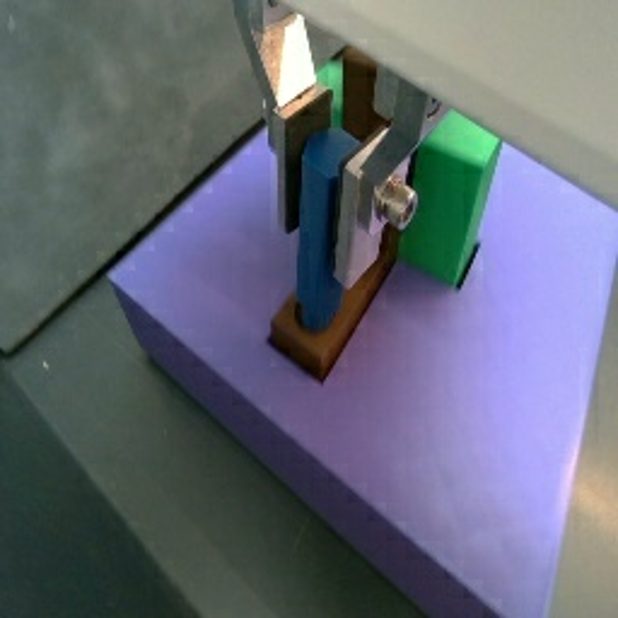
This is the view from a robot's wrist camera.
1. From the camera's point of view, is point column 353, row 78 more than 10in away? (yes/no)
no
2. Does the gap between the lens and point column 143, row 32 exceed 30in? (yes/no)
no
3. How far is point column 295, row 85 from where the picture was taken?
The camera's distance to point column 295, row 85 comes out to 5in.
4. Depth reading at point column 435, row 295?
The camera's distance to point column 435, row 295 comes out to 8in.
5. If I'm looking through this camera, how far away is point column 182, row 199?
The camera's distance to point column 182, row 199 comes out to 13in.
6. Need depth of point column 37, row 351 from the camera.
The camera is separated from point column 37, row 351 by 10in.
7. What's the depth of point column 520, row 182 in this frame?
Measured from the camera, point column 520, row 182 is 9in away.
